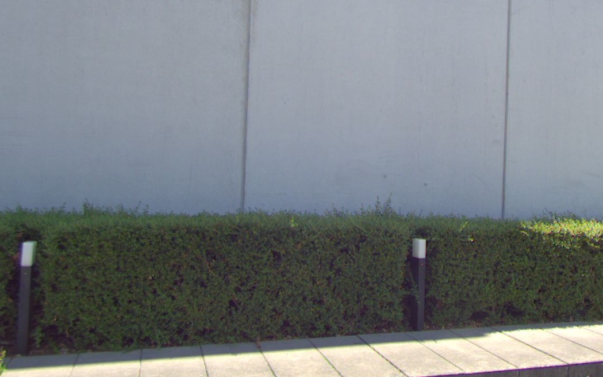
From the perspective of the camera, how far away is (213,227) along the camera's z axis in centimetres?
419

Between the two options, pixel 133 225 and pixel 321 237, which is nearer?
pixel 133 225

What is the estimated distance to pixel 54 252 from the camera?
12.9 feet

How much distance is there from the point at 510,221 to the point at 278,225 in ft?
9.25

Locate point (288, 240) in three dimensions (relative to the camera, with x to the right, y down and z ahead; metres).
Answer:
(-0.09, 0.38, 4.37)

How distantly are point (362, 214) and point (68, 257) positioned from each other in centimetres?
221

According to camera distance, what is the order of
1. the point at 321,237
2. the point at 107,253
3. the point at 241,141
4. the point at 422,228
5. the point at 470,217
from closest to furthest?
the point at 107,253, the point at 321,237, the point at 422,228, the point at 470,217, the point at 241,141

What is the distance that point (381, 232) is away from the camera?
4.54 metres

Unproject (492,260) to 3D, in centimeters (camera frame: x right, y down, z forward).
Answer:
(166, 60, 480)

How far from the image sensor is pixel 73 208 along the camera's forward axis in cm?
485

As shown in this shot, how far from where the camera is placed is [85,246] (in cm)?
397

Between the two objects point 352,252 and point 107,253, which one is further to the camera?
point 352,252

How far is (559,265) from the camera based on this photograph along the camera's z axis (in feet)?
16.3

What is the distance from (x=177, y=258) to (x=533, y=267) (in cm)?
304

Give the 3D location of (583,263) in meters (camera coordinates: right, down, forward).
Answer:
(2.59, 0.67, 5.05)

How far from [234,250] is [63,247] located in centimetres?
115

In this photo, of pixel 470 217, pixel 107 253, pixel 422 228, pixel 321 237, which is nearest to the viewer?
pixel 107 253

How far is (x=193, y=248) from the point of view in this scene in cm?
416

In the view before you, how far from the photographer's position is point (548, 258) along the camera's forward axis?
4927 mm

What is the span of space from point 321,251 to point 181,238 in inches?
41.3

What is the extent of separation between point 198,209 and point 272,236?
4.16 ft

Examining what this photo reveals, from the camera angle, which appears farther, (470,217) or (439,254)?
(470,217)

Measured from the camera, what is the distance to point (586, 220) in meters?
5.31
